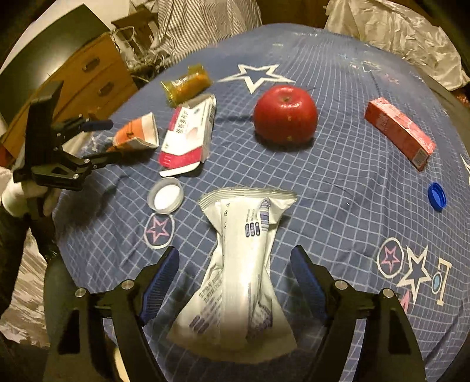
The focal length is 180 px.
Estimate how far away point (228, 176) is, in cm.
20.3
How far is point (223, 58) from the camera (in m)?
0.39
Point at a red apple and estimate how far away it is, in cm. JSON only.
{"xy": [285, 115], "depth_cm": 18.3}
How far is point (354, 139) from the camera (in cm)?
20.9
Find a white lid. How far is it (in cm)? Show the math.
Position in the image: (165, 198)
Edge pixels: (153, 211), (179, 181)
Apparent size = √((179 - 153)² + (211 - 181)²) = 40 px
Physical size ≈ 4.5 cm
Distance = focal length × physical size / apparent size = 180 × 4.5 / 40 = 20.2 cm
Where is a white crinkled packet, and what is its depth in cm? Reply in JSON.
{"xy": [241, 264], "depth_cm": 12.1}
